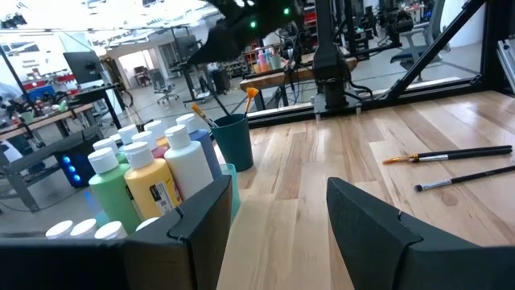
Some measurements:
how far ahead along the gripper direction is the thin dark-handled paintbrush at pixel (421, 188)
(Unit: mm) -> About 191 millimeters along the axis.
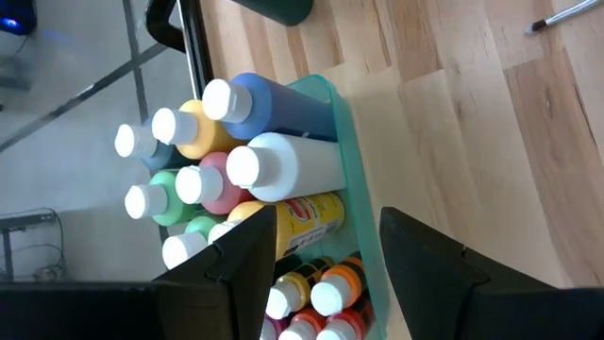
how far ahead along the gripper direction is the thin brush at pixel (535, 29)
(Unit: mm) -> About 180 millimeters along the axis.
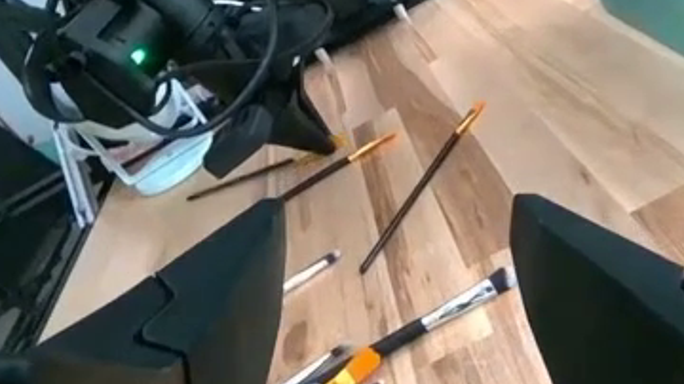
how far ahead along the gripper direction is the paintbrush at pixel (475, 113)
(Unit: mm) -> About 346 millimeters along the axis.
